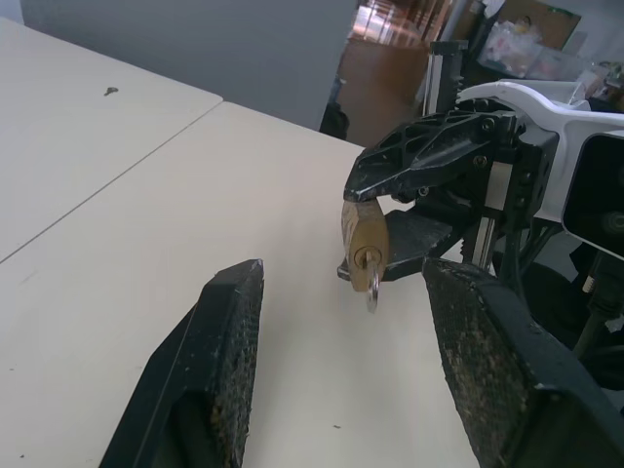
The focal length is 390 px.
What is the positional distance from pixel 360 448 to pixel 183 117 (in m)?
0.433

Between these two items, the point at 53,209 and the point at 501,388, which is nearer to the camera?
the point at 501,388

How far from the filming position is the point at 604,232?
14.9 centimetres

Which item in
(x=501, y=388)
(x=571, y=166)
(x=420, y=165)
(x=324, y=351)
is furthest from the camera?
(x=324, y=351)

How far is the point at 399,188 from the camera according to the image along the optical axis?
122mm

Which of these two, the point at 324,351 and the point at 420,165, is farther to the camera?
the point at 324,351

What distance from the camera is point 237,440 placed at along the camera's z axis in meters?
0.069

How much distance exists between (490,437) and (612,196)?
12.3cm

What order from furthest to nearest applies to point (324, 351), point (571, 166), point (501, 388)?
1. point (324, 351)
2. point (571, 166)
3. point (501, 388)

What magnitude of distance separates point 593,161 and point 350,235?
106 millimetres

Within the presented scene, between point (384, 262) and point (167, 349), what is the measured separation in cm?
7.1

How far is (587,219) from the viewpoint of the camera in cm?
15.2

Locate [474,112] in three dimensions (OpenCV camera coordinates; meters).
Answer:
(0.064, -0.049, 0.151)

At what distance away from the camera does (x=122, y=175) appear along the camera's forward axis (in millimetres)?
364

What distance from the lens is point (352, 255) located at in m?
0.119

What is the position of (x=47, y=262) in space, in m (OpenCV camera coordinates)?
(-0.180, 0.018, 0.258)

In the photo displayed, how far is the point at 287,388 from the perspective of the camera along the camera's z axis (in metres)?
0.235

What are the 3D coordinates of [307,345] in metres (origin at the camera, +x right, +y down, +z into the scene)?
(-0.003, 0.076, 0.264)

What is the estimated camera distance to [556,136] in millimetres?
159

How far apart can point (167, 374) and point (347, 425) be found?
0.193 meters

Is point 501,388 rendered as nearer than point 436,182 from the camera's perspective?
Yes

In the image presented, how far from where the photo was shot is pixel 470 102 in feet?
0.512

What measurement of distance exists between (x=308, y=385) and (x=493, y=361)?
0.629ft
